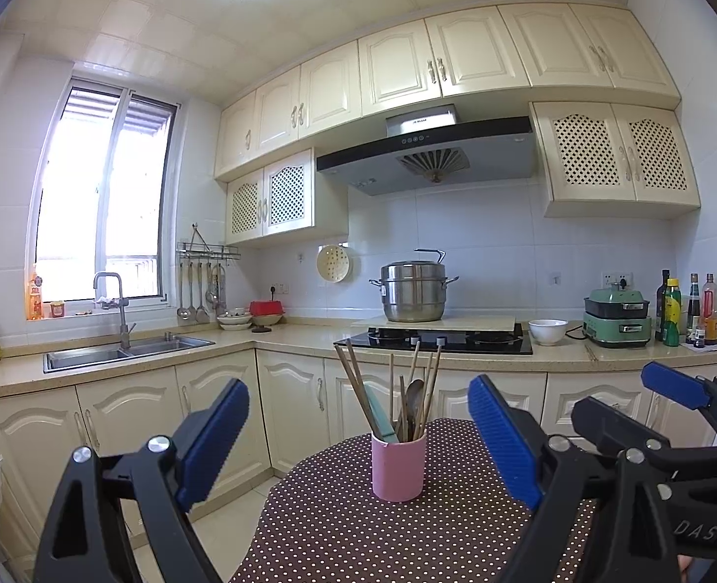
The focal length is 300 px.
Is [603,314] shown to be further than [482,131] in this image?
No

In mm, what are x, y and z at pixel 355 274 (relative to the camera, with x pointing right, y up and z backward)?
(-16, 87, -1522)

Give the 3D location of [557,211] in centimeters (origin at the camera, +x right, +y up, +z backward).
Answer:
(76.6, 31.2, -94.9)

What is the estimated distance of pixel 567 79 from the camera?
67.7 cm

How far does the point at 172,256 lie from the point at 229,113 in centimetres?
95.5

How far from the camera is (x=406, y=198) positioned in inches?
54.13

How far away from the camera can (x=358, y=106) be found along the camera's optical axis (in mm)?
1085

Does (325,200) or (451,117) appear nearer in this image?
(451,117)

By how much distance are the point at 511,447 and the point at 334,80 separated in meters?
1.479

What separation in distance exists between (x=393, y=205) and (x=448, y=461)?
1.200 metres

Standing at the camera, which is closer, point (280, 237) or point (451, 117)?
point (451, 117)

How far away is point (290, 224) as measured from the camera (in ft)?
4.590

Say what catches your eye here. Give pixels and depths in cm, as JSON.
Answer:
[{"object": "dull metal spoon", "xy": [414, 398], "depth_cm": 40.8}, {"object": "cup", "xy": [398, 467], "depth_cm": 34.7}, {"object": "table", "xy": [354, 550], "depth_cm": 25.9}]

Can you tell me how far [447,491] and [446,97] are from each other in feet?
3.825

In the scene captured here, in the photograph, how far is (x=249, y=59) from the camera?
3.937ft

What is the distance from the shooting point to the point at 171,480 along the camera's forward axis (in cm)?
6.3

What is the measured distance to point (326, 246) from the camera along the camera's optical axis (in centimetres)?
155.2

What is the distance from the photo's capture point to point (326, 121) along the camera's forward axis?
3.830ft
